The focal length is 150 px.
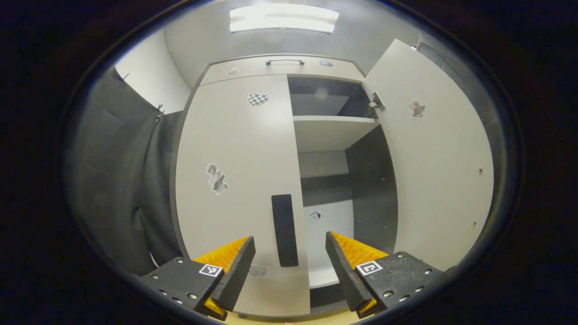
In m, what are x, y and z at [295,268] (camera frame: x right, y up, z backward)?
(0.014, -0.221, -0.204)

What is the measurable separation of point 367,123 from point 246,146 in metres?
0.319

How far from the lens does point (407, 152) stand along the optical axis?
245 millimetres

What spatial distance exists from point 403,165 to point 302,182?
37.6 centimetres

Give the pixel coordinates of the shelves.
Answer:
(332,130)

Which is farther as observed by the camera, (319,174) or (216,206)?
(319,174)

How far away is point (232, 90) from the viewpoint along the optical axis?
31.0 centimetres

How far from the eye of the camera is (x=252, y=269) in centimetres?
20.2

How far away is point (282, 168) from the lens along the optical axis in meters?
0.254

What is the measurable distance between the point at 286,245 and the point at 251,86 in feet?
1.312

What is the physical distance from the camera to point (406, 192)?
0.824 feet

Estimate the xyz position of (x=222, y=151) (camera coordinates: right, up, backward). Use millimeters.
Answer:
(-127, 29, -260)

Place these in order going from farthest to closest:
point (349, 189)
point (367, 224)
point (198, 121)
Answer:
point (349, 189) → point (367, 224) → point (198, 121)

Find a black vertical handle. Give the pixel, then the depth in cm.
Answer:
(284, 229), 20.0 cm

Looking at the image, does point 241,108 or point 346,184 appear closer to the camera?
point 241,108

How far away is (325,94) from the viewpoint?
439 mm

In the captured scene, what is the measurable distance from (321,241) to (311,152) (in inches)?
16.93

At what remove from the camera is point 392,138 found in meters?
0.294

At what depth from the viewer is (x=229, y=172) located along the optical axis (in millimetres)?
250
